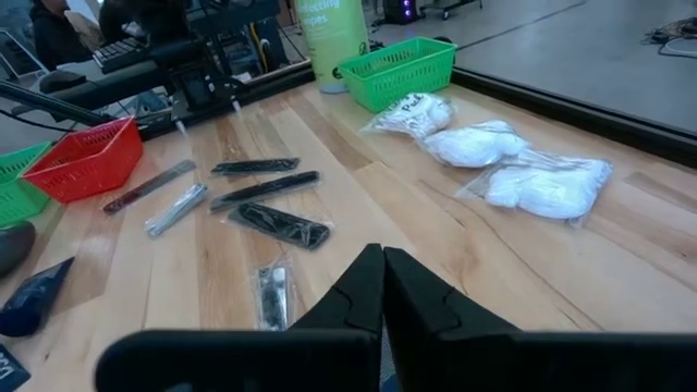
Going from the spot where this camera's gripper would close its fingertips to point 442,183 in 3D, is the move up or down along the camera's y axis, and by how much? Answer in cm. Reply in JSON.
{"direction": "up", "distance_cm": 3.2}

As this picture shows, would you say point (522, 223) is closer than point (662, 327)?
No

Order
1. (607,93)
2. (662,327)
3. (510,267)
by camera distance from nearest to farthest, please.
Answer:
(662,327) < (510,267) < (607,93)

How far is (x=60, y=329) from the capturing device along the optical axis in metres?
0.297

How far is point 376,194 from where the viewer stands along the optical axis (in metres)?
0.352

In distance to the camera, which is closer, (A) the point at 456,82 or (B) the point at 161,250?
(B) the point at 161,250

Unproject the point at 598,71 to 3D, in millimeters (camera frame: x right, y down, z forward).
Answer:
(1689, -857, 2373)

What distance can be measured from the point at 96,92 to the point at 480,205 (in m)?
1.015

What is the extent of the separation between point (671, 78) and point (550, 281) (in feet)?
8.841

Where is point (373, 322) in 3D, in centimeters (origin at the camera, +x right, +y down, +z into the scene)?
(0.4, 2.1, 6.1)

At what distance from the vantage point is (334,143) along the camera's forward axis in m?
0.464

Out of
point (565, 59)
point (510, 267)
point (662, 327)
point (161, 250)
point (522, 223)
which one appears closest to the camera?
point (662, 327)

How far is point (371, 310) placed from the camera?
0.065 meters

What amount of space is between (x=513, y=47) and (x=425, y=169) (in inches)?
131.92

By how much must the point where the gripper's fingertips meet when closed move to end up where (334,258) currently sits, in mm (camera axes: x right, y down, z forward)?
(-22, 32, 183)

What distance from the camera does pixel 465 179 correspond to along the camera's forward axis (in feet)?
1.108

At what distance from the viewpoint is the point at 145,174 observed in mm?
520

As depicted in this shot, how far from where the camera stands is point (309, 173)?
408mm

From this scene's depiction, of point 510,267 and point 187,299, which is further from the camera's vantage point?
point 187,299

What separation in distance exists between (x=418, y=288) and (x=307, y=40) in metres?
0.591

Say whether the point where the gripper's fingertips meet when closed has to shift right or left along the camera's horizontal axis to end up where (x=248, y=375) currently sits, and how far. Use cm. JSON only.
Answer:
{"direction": "left", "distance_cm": 2.1}

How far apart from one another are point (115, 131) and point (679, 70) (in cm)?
297.0

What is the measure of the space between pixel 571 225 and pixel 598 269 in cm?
4.3

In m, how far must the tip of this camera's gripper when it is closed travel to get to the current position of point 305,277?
0.186

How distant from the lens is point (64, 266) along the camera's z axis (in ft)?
1.203

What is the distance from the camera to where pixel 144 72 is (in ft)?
3.136

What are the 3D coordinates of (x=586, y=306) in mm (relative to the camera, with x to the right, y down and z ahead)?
(143, 66, 212)
